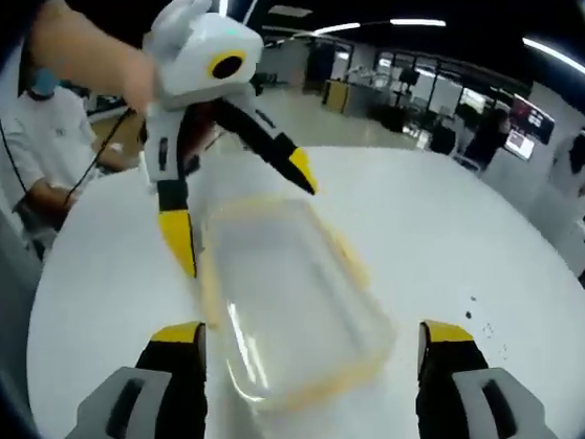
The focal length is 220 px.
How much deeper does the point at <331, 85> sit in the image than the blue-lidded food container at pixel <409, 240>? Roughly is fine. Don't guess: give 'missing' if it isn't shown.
missing

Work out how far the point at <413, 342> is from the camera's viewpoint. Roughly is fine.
The camera sees the point at <413, 342> at a depth of 18 cm.

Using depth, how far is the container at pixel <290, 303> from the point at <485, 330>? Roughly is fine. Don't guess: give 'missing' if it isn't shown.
The container at pixel <290, 303> and the point at <485, 330> sit about 25 cm from each other.

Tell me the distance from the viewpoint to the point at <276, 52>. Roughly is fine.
Along the camera's viewing axis, the point at <276, 52> is 415 cm out.

